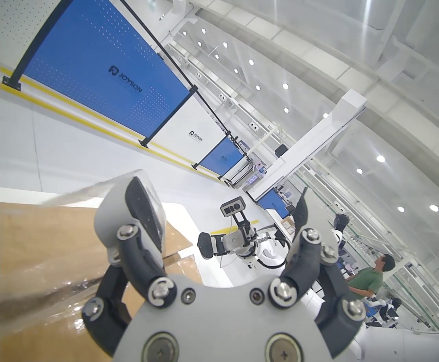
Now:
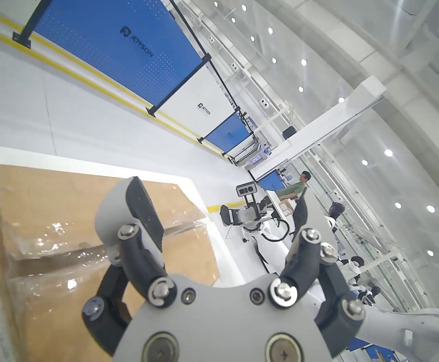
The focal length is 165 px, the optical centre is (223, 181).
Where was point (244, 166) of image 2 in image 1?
[242, 188]
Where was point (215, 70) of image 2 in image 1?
[203, 100]
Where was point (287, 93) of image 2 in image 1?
[274, 114]
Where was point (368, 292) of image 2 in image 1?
[389, 306]
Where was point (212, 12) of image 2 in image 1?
[197, 51]
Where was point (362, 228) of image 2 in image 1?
[370, 238]
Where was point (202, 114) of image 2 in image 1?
[194, 141]
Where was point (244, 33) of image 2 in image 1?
[227, 66]
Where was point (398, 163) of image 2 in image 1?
[391, 168]
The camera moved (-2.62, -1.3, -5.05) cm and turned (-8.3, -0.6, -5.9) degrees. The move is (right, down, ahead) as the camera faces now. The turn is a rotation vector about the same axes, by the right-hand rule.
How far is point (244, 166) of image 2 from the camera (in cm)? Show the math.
Match in image 1: (242, 188)
Lens distortion: small
Without the rotation = (242, 188) rotated by (8.3, 0.6, 5.9) degrees = (244, 166)
Disparity in x = 244 - 244 = 0 px, too small to triangulate
Estimated depth ≈ 665.3 cm
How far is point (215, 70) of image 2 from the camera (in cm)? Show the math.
Match in image 1: (203, 100)
Lens distortion: small
Without the rotation = (203, 100) rotated by (8.3, 0.6, 5.9) degrees = (214, 66)
Disparity in y = 66 - 70 = -4 px, too small to triangulate
Estimated depth ≈ 232.5 cm
